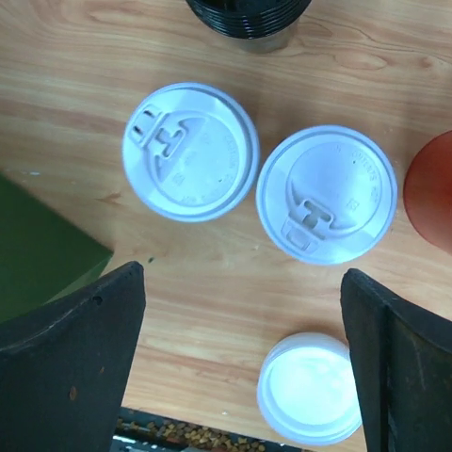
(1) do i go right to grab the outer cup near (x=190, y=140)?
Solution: No.
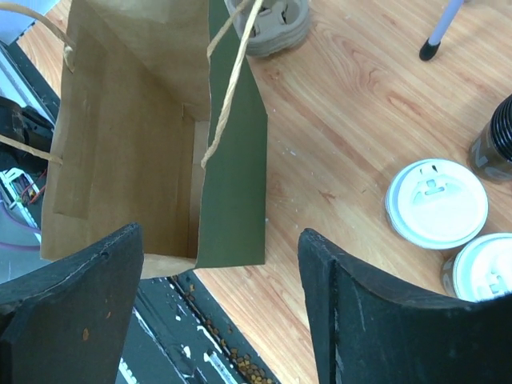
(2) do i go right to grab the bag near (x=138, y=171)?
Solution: No.
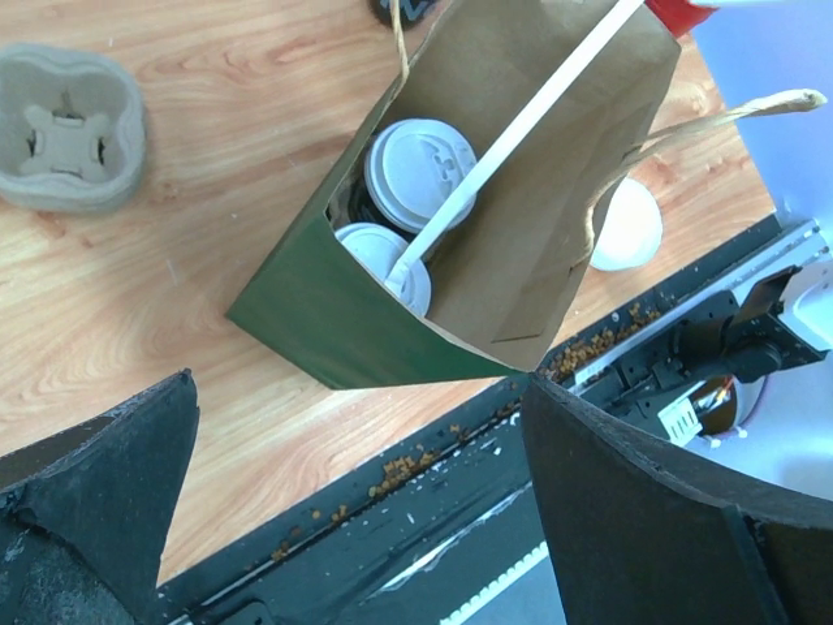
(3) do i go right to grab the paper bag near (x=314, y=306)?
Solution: No.
